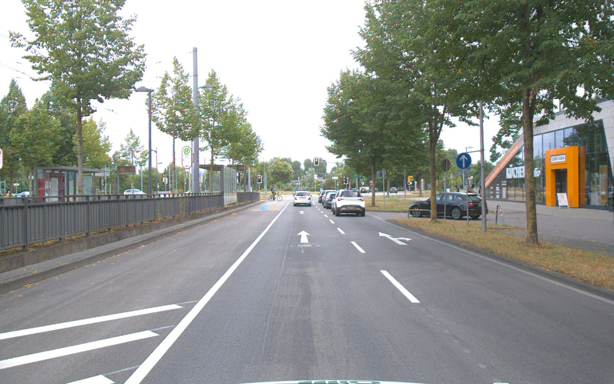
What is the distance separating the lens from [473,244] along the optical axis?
47.2 ft

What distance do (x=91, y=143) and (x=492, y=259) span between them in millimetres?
37322

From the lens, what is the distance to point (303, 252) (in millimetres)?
13132

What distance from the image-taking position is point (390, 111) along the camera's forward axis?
22.6 metres

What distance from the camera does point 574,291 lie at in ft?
27.1

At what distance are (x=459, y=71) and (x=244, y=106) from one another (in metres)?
29.2

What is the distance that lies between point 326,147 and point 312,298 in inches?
1807

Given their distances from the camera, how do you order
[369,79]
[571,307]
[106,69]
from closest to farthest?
[571,307] < [106,69] < [369,79]

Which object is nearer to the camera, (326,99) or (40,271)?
(40,271)

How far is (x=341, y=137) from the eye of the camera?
1730 inches

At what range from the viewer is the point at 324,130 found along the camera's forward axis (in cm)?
4528

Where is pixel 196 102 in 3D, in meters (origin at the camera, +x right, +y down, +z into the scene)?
(-6.31, -4.48, 28.20)

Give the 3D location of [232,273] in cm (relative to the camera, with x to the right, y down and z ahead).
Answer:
(-149, 150, 958)

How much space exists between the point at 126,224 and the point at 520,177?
38.2 m

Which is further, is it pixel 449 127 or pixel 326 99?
pixel 326 99

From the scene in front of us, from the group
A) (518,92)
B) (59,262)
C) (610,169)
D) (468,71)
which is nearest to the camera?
(59,262)

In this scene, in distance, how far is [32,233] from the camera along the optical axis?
32.1 ft

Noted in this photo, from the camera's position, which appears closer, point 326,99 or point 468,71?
point 468,71

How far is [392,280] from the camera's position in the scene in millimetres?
8994

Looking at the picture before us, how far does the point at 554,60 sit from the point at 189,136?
15998mm

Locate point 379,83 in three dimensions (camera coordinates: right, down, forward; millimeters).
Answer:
(3059, -4552, 23458)

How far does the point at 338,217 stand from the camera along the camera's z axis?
100 feet

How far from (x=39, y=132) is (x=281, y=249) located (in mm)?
26018
